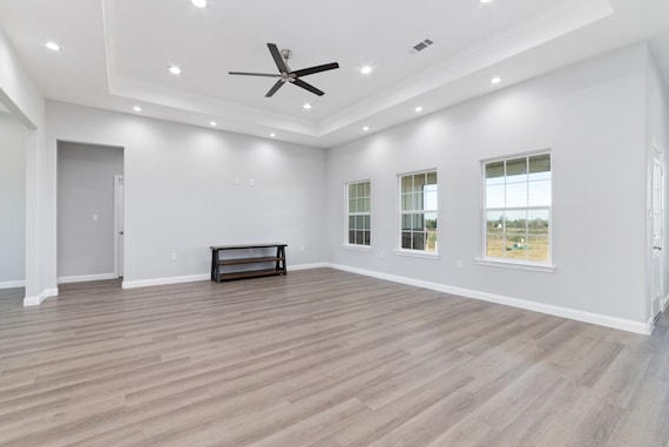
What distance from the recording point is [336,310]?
3.89 meters

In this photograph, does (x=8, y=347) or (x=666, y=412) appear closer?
(x=666, y=412)

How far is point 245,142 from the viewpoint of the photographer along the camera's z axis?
6.40 m

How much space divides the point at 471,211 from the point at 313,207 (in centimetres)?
389

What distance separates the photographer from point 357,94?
518 cm

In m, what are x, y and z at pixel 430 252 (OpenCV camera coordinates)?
(1.68, 0.53, 5.35)

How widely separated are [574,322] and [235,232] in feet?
18.7

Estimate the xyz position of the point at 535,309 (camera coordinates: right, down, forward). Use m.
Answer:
(2.59, 1.11, 3.95)

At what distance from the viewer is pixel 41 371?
2.17m

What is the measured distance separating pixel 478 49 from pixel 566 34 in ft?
2.94

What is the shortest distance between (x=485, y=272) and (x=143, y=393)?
4364 mm

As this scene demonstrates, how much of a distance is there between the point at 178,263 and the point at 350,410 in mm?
4853

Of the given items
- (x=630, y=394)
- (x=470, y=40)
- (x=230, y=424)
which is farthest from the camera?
(x=470, y=40)

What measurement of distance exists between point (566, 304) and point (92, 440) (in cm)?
465

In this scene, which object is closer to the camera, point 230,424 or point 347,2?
point 230,424

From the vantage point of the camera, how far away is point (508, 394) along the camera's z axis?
206 cm

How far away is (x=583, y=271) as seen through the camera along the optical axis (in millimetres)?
3616

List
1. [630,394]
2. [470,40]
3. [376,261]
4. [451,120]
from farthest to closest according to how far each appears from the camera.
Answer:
1. [376,261]
2. [451,120]
3. [470,40]
4. [630,394]

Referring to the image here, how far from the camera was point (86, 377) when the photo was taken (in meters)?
2.11

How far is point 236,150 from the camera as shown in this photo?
627cm

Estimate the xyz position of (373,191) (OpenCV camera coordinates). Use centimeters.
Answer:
(83, -68, 646)

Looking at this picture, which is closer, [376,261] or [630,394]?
[630,394]

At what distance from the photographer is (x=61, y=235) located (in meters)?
5.21
